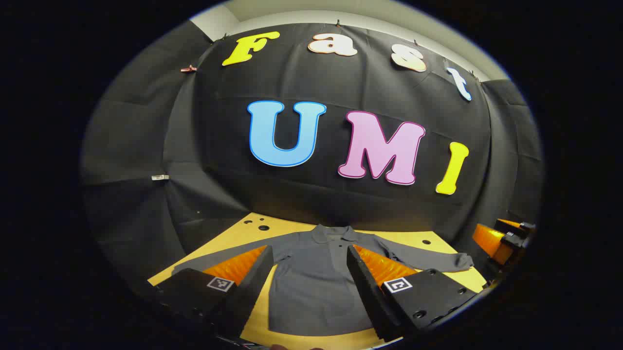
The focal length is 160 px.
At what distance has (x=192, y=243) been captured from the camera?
61.9cm

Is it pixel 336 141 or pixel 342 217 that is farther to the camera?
pixel 342 217

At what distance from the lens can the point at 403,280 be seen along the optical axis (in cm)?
6.4

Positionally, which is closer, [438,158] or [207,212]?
[438,158]

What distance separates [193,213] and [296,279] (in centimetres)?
67.5

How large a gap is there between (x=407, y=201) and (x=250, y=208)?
2.604 feet

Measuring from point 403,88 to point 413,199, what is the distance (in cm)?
58.4

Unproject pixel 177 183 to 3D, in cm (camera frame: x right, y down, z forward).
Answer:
(-69.6, 3.2, 59.0)

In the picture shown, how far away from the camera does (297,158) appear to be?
0.624 m

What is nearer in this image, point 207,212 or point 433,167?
point 433,167

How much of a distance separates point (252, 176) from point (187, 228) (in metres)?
0.523

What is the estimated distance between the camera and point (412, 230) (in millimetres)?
652

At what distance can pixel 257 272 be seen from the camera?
97mm

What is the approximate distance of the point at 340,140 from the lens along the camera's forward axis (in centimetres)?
59.2

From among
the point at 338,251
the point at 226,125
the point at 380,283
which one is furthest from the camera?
the point at 226,125

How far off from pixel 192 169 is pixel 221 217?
34.8 centimetres

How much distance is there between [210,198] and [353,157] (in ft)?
2.512

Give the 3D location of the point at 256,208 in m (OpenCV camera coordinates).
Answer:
(-0.290, 0.181, 0.784)

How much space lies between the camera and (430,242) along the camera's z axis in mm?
554

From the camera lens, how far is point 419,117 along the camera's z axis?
51.3 cm

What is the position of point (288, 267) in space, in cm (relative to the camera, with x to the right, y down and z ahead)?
(-6.9, 31.9, 41.3)

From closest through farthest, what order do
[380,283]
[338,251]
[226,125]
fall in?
[380,283] → [338,251] → [226,125]

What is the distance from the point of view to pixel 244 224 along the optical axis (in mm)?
683
